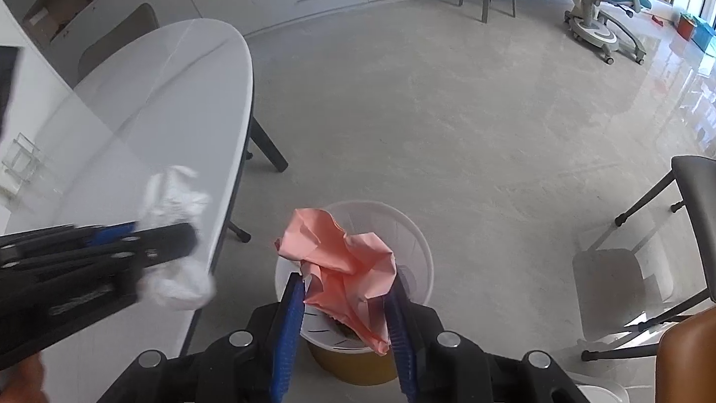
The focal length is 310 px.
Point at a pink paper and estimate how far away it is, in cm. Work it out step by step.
Pixel: (350, 269)
Opposite edges: (321, 309), (374, 233)
Span in pixels = √((374 - 321)² + (309 - 233)²) = 93 px
Physical span ≈ 3.7 cm
Depth = focal length × physical span / span in pixels = 310 × 3.7 / 93 = 12.3 cm
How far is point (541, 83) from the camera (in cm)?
123.8
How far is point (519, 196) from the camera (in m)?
1.003
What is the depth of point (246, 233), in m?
1.154
